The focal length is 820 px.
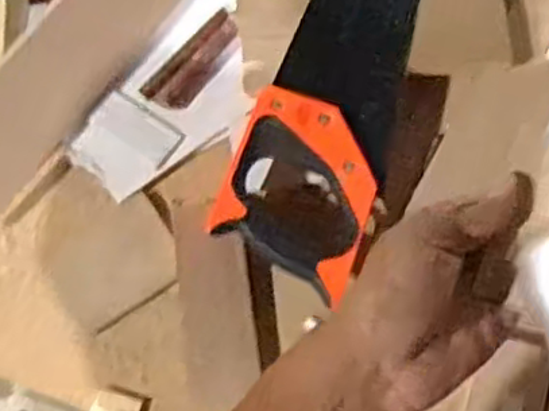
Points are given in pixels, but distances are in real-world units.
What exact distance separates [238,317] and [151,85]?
19.2 cm

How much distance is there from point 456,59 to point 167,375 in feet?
1.08

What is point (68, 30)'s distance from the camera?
643 mm

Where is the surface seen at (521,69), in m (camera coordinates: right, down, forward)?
(0.202, -0.112, 0.648)

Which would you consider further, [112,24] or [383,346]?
[112,24]

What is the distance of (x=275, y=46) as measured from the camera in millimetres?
651

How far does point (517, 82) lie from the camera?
64.8 centimetres

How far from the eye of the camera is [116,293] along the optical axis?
656 millimetres

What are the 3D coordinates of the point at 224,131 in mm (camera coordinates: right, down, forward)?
(-37, -59, 674)

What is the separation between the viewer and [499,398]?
1.939 feet

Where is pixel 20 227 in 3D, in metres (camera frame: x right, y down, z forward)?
(-0.186, 0.015, 0.677)

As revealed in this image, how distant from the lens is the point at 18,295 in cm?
67.5

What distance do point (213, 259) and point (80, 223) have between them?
0.360 feet

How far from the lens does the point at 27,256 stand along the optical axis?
0.67m

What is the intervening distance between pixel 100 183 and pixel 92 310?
3.76 inches

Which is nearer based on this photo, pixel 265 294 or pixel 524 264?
pixel 524 264

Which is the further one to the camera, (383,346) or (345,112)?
(345,112)

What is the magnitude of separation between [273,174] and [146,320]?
143 mm

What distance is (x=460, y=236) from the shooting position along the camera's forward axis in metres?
0.38

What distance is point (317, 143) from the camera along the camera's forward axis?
0.62m

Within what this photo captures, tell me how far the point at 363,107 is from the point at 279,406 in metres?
0.33
